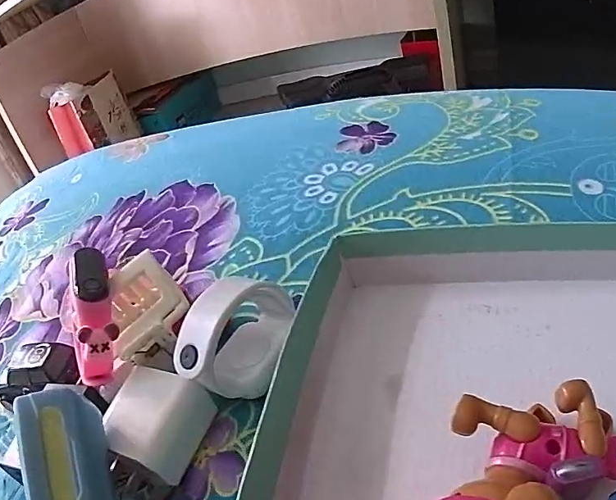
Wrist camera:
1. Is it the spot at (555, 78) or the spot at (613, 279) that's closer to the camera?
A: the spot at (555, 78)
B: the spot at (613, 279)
B
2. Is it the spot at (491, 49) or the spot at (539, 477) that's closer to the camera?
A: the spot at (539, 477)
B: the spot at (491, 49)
A
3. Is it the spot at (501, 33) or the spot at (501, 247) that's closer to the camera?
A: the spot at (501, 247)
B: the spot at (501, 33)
A
